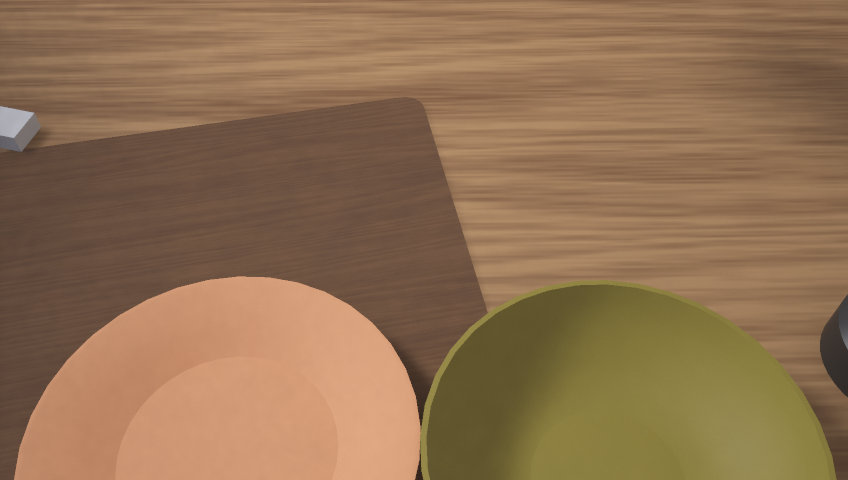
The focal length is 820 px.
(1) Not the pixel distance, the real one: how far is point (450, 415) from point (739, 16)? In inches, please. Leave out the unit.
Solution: 17.7
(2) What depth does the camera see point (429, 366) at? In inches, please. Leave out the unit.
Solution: 18.4
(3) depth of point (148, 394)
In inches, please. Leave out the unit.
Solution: 17.7
